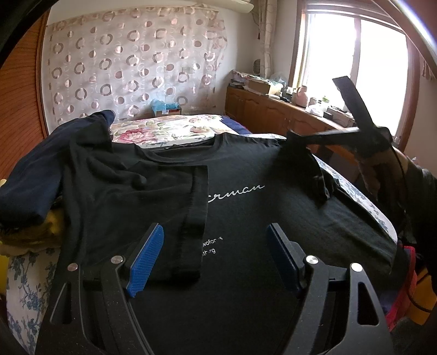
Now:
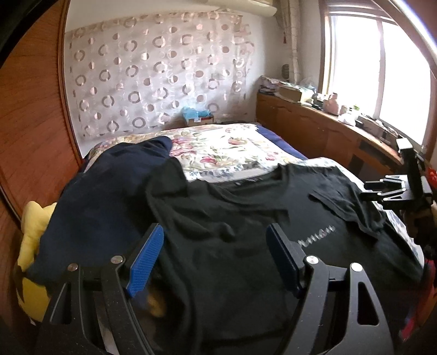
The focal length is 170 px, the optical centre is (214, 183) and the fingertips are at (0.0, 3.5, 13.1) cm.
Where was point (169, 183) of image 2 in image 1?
[92, 136]
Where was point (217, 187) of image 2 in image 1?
[145, 150]
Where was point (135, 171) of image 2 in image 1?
[71, 132]
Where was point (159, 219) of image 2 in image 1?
[75, 161]
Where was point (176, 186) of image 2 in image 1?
[98, 139]
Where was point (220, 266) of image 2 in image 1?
[122, 205]
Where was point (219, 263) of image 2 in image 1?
[121, 203]
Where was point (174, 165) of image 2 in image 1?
[101, 124]
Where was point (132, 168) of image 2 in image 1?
[70, 131]
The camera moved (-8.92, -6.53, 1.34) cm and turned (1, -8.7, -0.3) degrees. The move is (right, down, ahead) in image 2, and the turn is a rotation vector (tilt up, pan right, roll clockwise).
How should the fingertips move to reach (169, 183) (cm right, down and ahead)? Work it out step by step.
Same point in image 1: (92, 136)
Lens distortion: too large to triangulate
Estimated depth ~ 20.5 cm
Right of the camera ~ -5.6 cm
Down from the camera ~ 0.0 cm
From the fingertips = (right, down, depth) - fingertips = (-5.6, 0.0, 20.5) - (0.0, 3.5, 13.1) = (-5.6, -3.5, 7.4) cm
If I closed now, would that point be between the fingertips? no
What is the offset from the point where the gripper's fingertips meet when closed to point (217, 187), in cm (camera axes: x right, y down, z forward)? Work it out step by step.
Same point in image 1: (145, 150)
Lens distortion: too large to triangulate
Estimated depth ~ 29.6 cm
Right of the camera = (x - centre x) * depth / focal length = (217 - 214) * 29.6 / 170 = 0.5 cm
Down from the camera = (y - centre y) * depth / focal length = (187 - 183) * 29.6 / 170 = 0.7 cm
From the fingertips = (right, down, depth) - fingertips = (0.5, 0.7, 29.6) - (0.0, 3.5, 13.1) = (0.5, -2.8, 16.5) cm
If I closed now, would that point be between the fingertips? no
